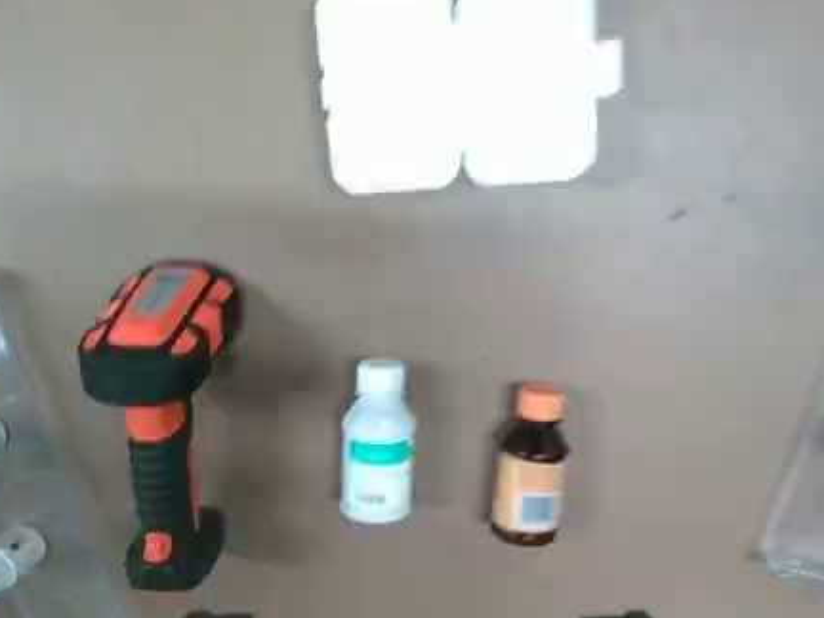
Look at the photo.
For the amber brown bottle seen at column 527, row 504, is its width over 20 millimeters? Yes
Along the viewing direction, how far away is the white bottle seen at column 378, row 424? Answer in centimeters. 44.9 centimeters
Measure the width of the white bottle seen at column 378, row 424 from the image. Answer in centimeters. 4.2 centimeters
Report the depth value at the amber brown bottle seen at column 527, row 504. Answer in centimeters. 45.9 centimeters
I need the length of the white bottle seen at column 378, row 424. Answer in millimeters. 102 millimeters
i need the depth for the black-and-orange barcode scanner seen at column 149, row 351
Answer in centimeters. 37.7 centimeters
